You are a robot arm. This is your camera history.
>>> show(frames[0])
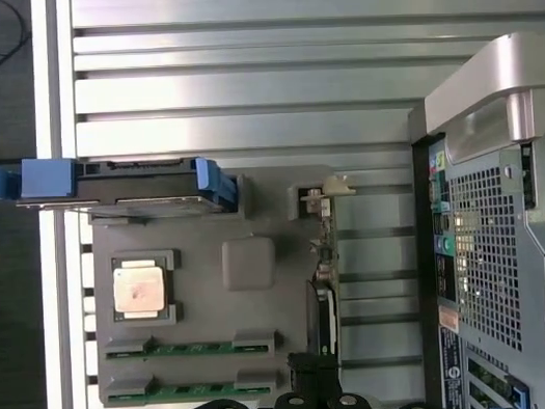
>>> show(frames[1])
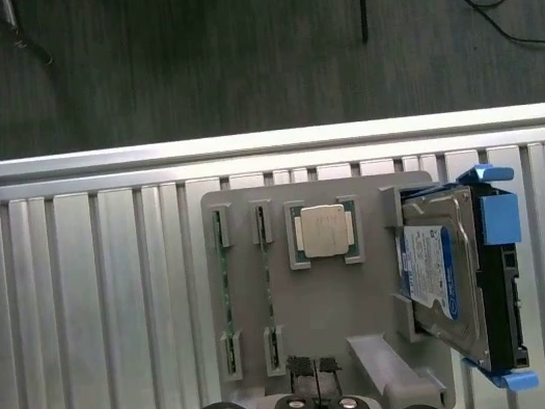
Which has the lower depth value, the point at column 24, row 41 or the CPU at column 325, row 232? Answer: The CPU at column 325, row 232
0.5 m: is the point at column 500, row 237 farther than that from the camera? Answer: No
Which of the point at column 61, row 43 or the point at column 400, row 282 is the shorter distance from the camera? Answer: The point at column 400, row 282
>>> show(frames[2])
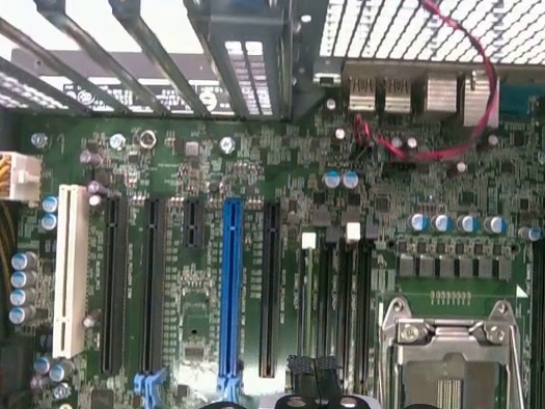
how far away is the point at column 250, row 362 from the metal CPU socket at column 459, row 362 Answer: 0.110 m
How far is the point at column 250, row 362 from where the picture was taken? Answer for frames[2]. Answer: 0.213 m
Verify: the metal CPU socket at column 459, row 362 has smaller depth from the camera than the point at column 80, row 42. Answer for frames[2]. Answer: No
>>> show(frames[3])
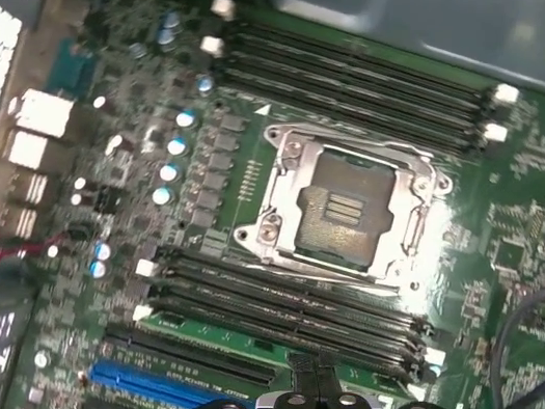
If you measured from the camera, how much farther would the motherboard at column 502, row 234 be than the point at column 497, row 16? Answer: 0.041 m
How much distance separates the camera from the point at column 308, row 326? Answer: 0.212 m
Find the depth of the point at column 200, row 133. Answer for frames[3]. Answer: 0.220 m
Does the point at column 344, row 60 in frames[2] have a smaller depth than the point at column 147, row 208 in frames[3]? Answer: Yes
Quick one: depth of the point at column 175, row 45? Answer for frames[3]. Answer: 0.223 m
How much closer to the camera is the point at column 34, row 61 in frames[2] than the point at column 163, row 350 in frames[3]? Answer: 0.052 m
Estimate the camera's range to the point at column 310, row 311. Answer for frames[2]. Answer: 0.213 m
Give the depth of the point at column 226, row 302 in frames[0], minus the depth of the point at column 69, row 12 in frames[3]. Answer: 0.163 m
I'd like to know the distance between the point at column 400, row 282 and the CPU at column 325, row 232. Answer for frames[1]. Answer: 0.080 m
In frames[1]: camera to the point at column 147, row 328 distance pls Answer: 0.367 m
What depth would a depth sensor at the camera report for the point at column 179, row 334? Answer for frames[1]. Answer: 0.366 m
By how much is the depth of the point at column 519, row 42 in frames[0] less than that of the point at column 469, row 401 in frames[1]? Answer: 0.147 m
